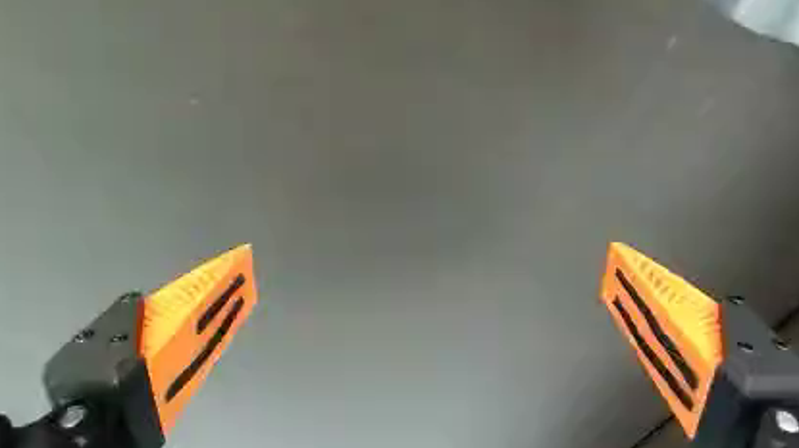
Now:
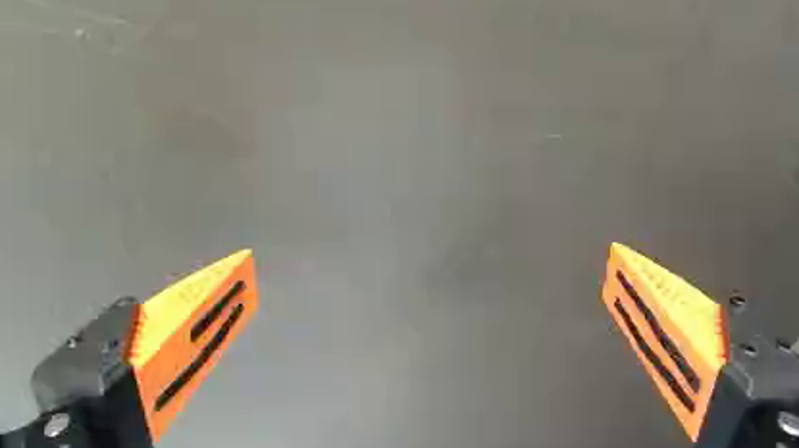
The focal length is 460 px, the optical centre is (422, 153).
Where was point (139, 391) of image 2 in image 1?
on the gripper
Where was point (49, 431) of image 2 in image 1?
on the gripper
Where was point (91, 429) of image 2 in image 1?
on the gripper
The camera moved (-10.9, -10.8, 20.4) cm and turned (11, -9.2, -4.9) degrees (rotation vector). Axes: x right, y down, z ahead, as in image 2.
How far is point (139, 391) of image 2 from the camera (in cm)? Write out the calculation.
Same point in image 1: it moves with the camera, so can't triangulate
Depth ~ 11.7 cm
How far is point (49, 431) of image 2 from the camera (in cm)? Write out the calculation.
Same point in image 1: it moves with the camera, so can't triangulate
Depth ~ 9.9 cm
